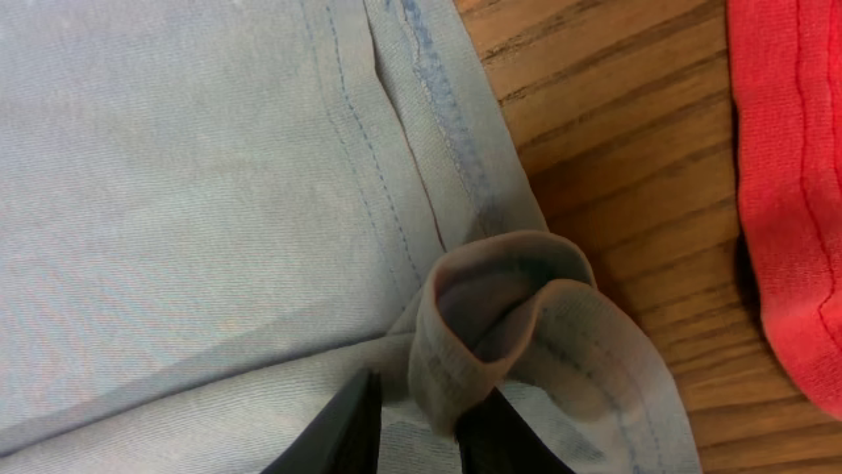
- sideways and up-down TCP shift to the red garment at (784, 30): Right by 76 millimetres, up by 73 millimetres
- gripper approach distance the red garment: 27 millimetres
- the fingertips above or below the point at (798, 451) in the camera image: Above
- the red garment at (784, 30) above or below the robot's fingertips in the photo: Above
